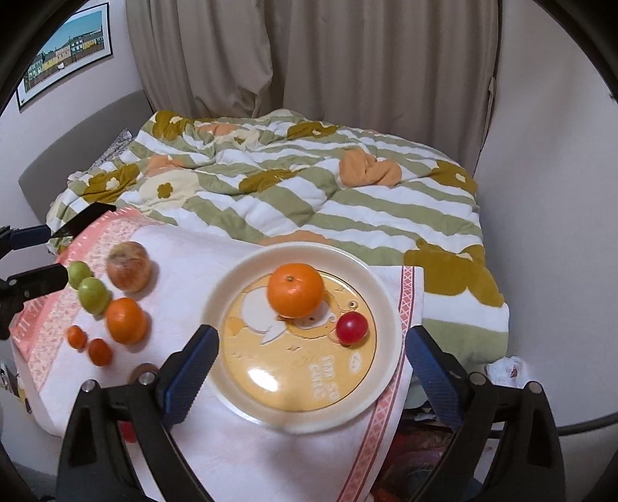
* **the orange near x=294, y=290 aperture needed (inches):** 2.2
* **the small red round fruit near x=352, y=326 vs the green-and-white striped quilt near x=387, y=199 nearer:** small red round fruit
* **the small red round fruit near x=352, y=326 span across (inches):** 1.3
